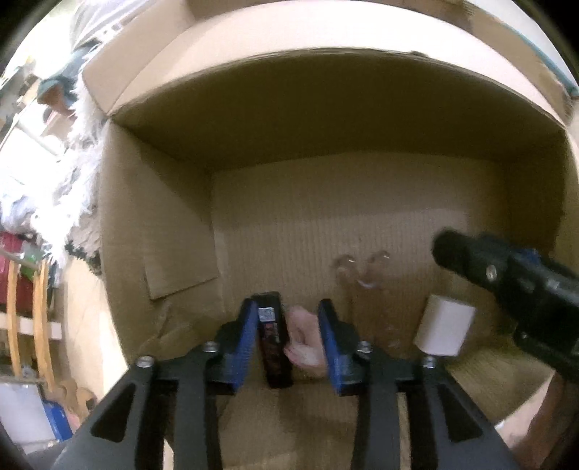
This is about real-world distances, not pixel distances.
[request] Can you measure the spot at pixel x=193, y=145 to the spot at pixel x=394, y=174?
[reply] 0.14 m
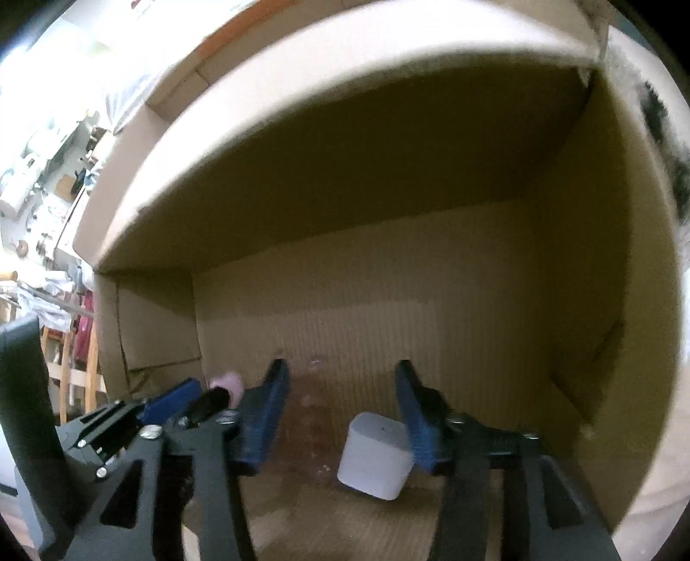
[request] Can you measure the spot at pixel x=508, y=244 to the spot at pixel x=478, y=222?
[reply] 0.02 m
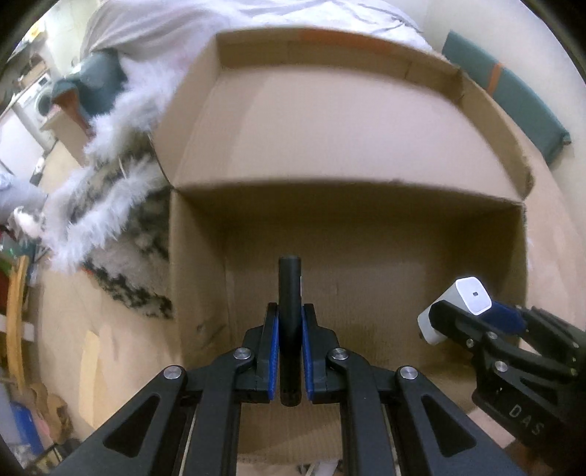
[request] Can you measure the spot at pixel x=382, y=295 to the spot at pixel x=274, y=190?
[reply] 0.16 m
